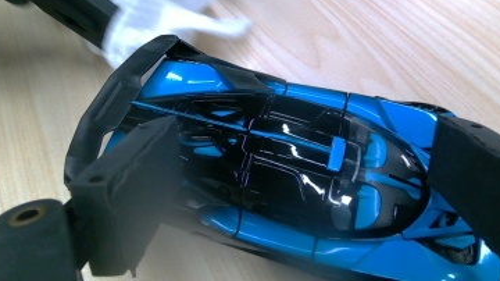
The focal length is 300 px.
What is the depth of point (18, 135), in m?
0.143
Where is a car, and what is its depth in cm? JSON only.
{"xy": [304, 156], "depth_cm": 9.4}
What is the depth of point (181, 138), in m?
0.105
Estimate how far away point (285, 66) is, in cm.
15.6
